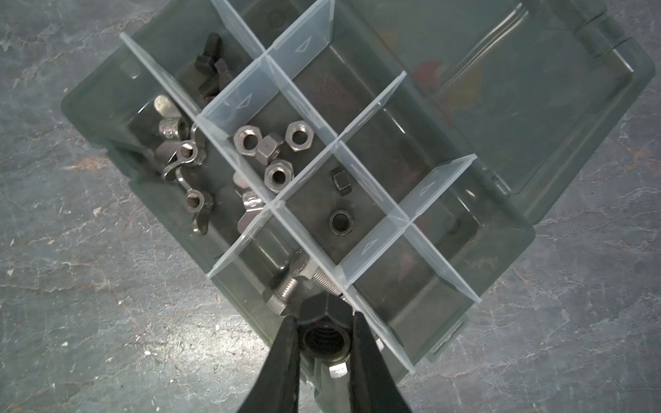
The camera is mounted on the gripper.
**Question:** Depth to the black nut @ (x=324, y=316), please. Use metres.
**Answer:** 0.086 m

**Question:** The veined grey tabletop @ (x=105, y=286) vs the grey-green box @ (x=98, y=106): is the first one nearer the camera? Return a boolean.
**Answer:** false

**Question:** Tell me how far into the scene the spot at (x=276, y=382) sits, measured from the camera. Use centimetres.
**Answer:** 6.3 cm

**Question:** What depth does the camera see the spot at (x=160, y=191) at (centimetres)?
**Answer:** 17.7 cm

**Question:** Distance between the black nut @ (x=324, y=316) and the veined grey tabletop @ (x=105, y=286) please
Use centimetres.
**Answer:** 23.3 cm

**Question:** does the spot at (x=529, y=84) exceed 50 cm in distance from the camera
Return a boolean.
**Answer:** false

